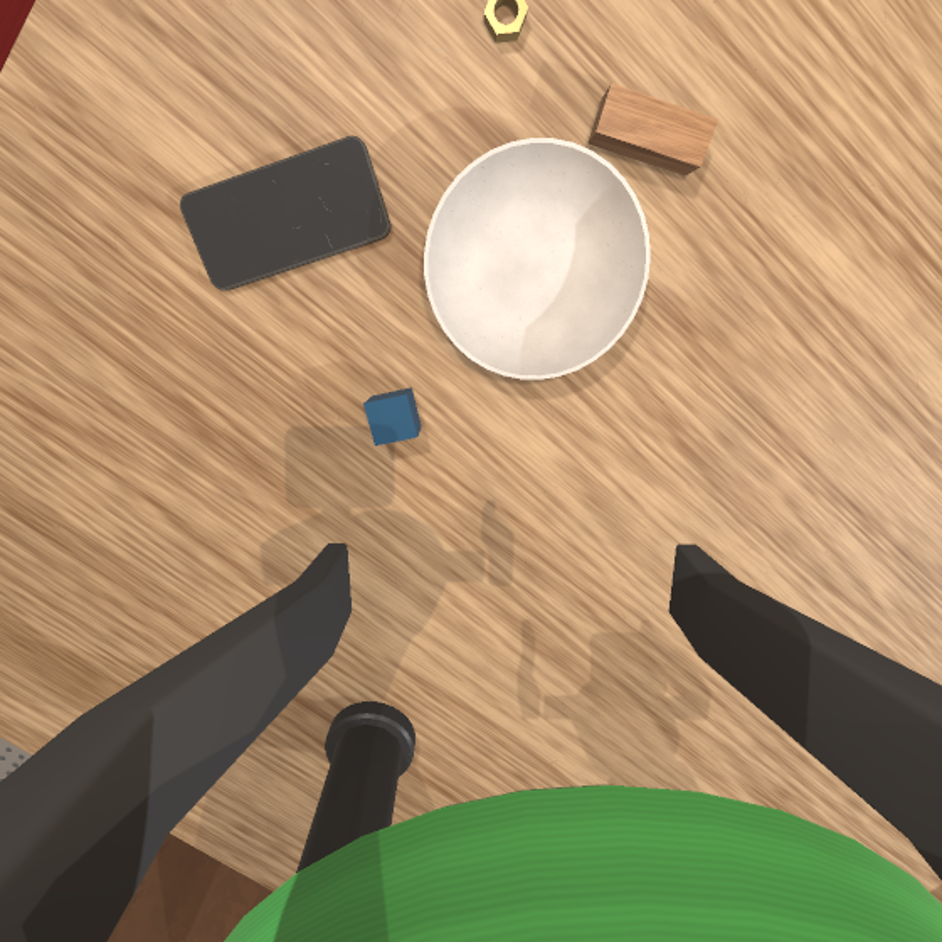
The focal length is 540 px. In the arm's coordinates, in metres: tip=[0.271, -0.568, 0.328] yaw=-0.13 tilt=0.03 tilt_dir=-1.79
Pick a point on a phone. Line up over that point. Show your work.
Phone: pixel (286, 214)
Going straight down, the gripper lands at: (487, 392)
Error right in the picture: about -0.152 m
Error up in the picture: about 0.135 m
Picture right, in the arm's axes = (cos(yaw), sin(yaw)) = (cos(-0.13), sin(-0.13)) = (0.992, -0.130)
Picture up, in the arm's axes = (-sin(yaw), cos(yaw)) = (0.130, 0.992)
Move = error right * picture right + error up * picture up = -0.152 * (0.992, -0.130) + 0.135 * (0.130, 0.992) = (-0.133, 0.154) m
Target = tip + move = (0.271, -0.568) + (-0.133, 0.154) = (0.138, -0.414) m
Distance to move = sqrt((-0.133)^2 + 0.154^2) = 0.203 m
Lined up already (within 0.02 m)? 0.203 >= 0.02, so no
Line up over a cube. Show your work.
Cube: pixel (392, 416)
Going straight down, the gripper lands at: (487, 392)
Error right in the picture: about -0.075 m
Error up in the picture: about -0.013 m
Picture right, in the arm's axes = (cos(yaw), sin(yaw)) = (cos(-0.13), sin(-0.13)) = (0.992, -0.130)
Picture up, in the arm's axes = (-sin(yaw), cos(yaw)) = (0.130, 0.992)
Move = error right * picture right + error up * picture up = -0.075 * (0.992, -0.130) + (-0.013) * (0.130, 0.992) = (-0.076, -0.003) m
Target = tip + move = (0.271, -0.568) + (-0.076, -0.003) = (0.195, -0.571) m
Distance to move = sqrt((-0.076)^2 + (-0.003)^2) = 0.076 m
Lined up already (within 0.02 m)? 0.076 >= 0.02, so no
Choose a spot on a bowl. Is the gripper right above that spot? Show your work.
Bowl: pixel (537, 258)
Going straight down, the gripper lands at: (487, 392)
Error right in the picture: about 0.038 m
Error up in the picture: about 0.105 m
Picture right, in the arm's axes = (cos(yaw), sin(yaw)) = (cos(-0.13), sin(-0.13)) = (0.992, -0.130)
Picture up, in the arm's axes = (-sin(yaw), cos(yaw)) = (0.130, 0.992)
Move = error right * picture right + error up * picture up = 0.038 * (0.992, -0.130) + 0.105 * (0.130, 0.992) = (0.051, 0.099) m
Target = tip + move = (0.271, -0.568) + (0.051, 0.099) = (0.322, -0.469) m
Distance to move = sqrt(0.051^2 + 0.099^2) = 0.111 m
Lined up (within 0.02 m)? 0.111 >= 0.02, so no
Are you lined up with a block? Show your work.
Block: pixel (651, 130)
Going straight down, the gripper lands at: (487, 392)
Error right in the picture: about 0.109 m
Error up in the picture: about 0.184 m
Picture right, in the arm's axes = (cos(yaw), sin(yaw)) = (cos(-0.13), sin(-0.13)) = (0.992, -0.130)
Picture up, in the arm's axes = (-sin(yaw), cos(yaw)) = (0.130, 0.992)
Move = error right * picture right + error up * picture up = 0.109 * (0.992, -0.130) + 0.184 * (0.130, 0.992) = (0.132, 0.168) m
Target = tip + move = (0.271, -0.568) + (0.132, 0.168) = (0.403, -0.400) m
Distance to move = sqrt(0.132^2 + 0.168^2) = 0.214 m
Lined up (within 0.02 m)? 0.214 >= 0.02, so no
